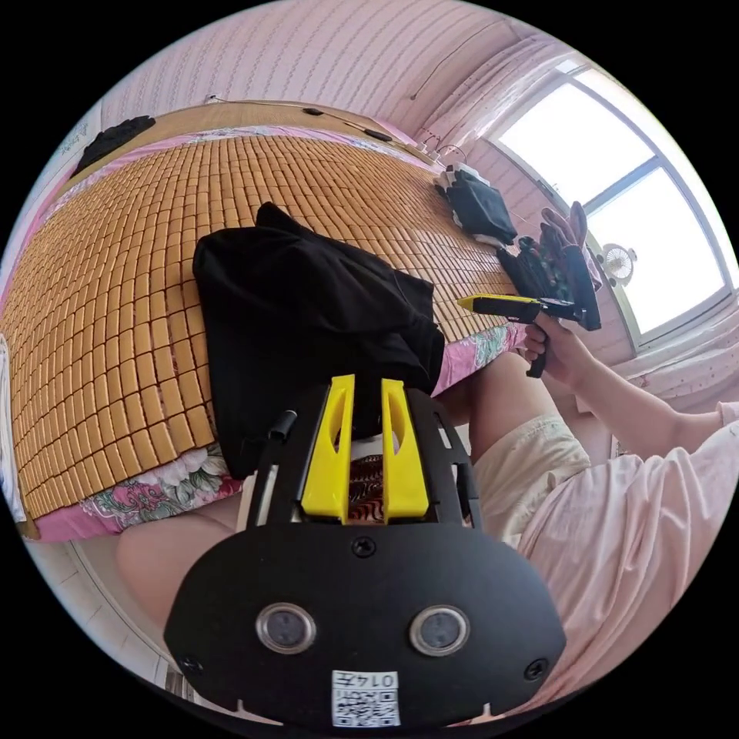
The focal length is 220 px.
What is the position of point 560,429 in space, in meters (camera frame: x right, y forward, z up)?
(0.291, 0.254, -0.080)

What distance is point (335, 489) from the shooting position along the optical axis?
65 mm

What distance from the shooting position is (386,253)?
0.327 metres

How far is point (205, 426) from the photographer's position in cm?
15.5

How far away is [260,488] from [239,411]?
5.40 inches

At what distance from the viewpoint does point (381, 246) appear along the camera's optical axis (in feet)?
1.076

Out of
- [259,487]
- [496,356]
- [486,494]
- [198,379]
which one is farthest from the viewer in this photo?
[496,356]

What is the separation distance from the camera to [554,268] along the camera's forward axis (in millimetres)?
465

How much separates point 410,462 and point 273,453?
51 millimetres

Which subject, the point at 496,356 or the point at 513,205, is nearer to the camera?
the point at 496,356

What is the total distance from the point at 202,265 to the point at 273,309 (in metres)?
0.099

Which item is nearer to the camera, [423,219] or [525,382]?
[525,382]

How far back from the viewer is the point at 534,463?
0.768 ft

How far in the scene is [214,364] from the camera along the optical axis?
0.171 meters

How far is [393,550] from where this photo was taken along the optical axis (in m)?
0.044

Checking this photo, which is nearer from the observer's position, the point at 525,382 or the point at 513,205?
the point at 525,382

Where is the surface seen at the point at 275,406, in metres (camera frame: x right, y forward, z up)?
(-0.090, 0.190, -0.027)

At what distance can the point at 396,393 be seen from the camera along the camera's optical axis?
0.108 metres

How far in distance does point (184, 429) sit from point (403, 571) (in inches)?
8.02

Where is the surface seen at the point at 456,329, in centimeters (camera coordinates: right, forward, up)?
(14.0, 34.1, 8.1)

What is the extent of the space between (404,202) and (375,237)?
0.761ft

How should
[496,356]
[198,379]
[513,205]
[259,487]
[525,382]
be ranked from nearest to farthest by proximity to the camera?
[259,487] < [198,379] < [525,382] < [496,356] < [513,205]

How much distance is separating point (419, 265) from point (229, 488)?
423 millimetres
